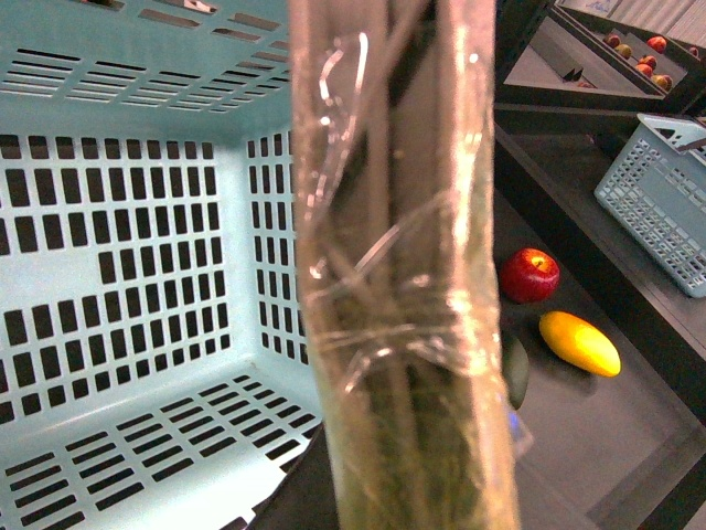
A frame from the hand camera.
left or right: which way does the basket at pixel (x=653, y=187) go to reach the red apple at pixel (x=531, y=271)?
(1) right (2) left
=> (2)
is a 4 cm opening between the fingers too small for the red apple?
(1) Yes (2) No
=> (1)
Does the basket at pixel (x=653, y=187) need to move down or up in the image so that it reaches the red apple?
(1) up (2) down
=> (2)
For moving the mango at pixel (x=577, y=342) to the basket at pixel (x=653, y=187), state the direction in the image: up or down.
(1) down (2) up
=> (2)
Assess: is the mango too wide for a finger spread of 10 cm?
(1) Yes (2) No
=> (2)
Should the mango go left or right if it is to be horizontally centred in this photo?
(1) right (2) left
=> (2)
